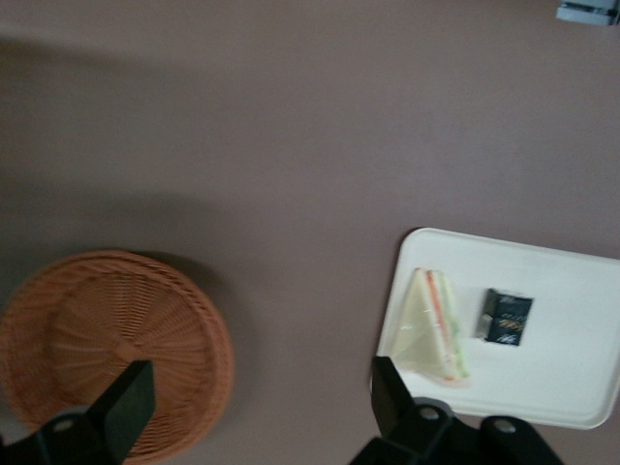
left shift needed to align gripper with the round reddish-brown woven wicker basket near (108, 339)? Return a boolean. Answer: true
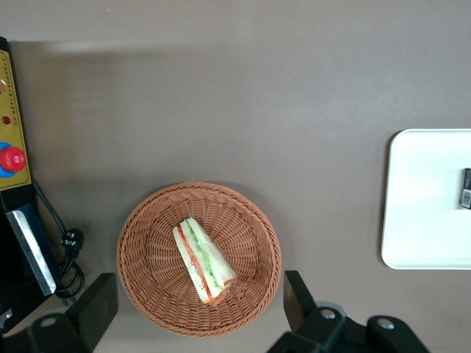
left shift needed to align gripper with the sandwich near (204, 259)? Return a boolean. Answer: true
